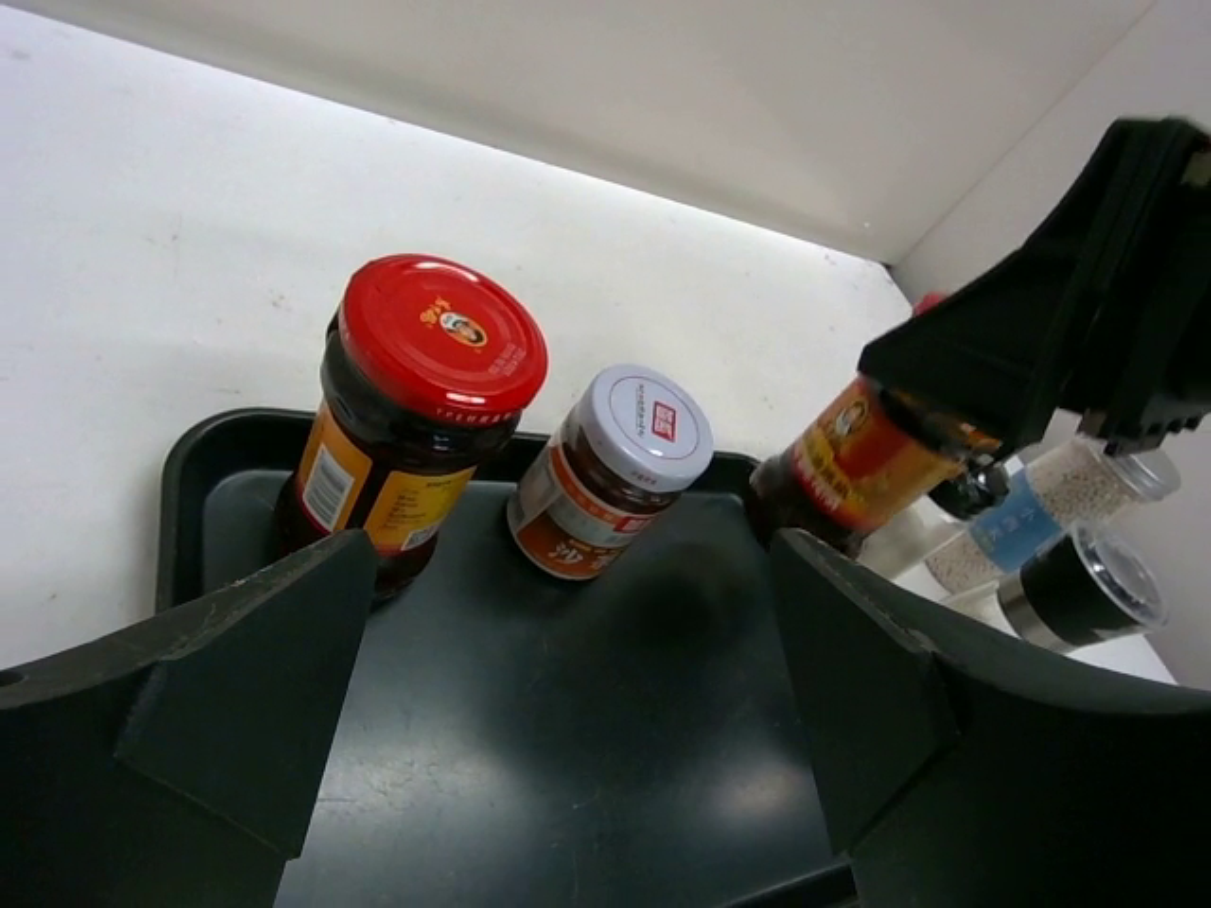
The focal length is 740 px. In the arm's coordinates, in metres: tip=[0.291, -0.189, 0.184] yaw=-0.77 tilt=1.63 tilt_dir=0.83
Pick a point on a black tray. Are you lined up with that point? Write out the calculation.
Black tray: at (553, 742)
Going straight down, the gripper lands at: (347, 805)
Gap right in the picture ≈ 0.078 m
Gap up in the picture ≈ 0.037 m
Picture right, in the arm's axes = (cos(yaw), sin(yaw)) = (cos(-0.77), sin(-0.77)) = (0.718, -0.696)
Picture up, in the arm's axes = (-sin(yaw), cos(yaw)) = (0.696, 0.718)
Move = gap right × picture right + gap up × picture up = 0.078 × (0.718, -0.696) + 0.037 × (0.696, 0.718) = (0.082, -0.028) m
New position = tip + move = (0.291, -0.189) + (0.082, -0.028) = (0.373, -0.217) m
Length of the move = √(0.082² + (-0.028)²) = 0.087 m
Lined up (within 0.02 m)? 0.087 ≥ 0.02, so no
